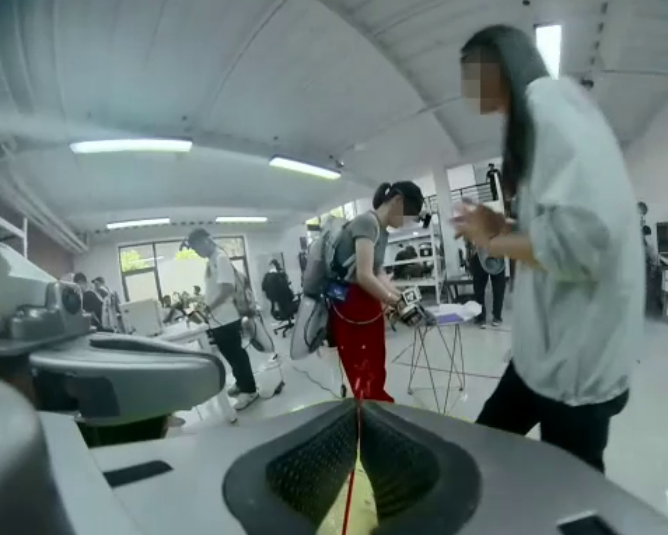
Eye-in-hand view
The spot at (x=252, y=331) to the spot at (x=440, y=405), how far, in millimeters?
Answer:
1856 mm.
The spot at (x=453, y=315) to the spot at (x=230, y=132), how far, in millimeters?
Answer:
3281 mm.
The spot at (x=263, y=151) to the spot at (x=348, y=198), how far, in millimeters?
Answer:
2487 mm.
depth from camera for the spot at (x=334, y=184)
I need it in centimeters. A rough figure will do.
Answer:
457 cm.
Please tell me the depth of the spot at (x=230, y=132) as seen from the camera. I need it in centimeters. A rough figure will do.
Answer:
253 cm.
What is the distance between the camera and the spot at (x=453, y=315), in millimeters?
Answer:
1128 mm.
